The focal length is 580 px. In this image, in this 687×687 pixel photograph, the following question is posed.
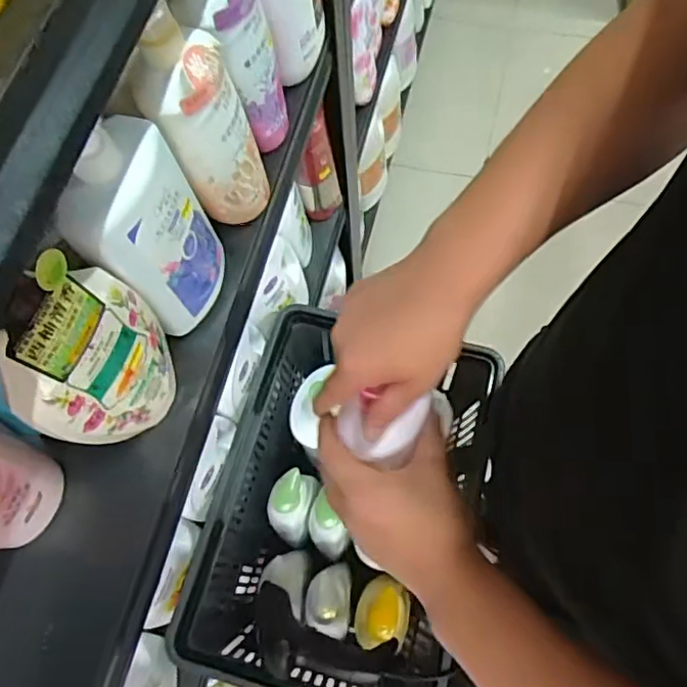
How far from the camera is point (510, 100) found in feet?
6.054

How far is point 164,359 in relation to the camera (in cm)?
51.4

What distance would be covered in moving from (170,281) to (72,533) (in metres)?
0.268

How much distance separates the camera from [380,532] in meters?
0.417

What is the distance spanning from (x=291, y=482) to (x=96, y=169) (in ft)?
1.657

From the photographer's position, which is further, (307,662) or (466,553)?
(307,662)

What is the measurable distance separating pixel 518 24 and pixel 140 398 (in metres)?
1.867

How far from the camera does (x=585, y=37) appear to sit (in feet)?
6.105

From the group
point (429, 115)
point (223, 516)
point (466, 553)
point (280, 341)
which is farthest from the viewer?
point (429, 115)

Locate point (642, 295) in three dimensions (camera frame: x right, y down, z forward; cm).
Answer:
(19.0, -3.0, 36.9)

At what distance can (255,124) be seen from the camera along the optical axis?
1.942 ft

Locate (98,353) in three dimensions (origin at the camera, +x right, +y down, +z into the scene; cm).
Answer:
(-17.6, 0.7, 41.6)

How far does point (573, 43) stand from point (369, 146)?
92.7cm

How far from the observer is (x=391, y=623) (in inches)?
26.83

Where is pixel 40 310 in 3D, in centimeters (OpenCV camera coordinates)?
(-18.5, -2.0, 35.4)

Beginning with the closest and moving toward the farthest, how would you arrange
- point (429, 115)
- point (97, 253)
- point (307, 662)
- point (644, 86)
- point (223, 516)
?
point (644, 86) < point (97, 253) < point (307, 662) < point (223, 516) < point (429, 115)

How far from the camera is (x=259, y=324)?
0.841m

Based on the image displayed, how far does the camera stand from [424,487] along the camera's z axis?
1.399 feet

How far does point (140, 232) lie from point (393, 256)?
4.249ft

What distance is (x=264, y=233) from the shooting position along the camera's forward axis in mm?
639

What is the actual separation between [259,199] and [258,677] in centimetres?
53.2

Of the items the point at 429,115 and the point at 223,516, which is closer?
the point at 223,516

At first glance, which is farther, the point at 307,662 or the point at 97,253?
the point at 307,662
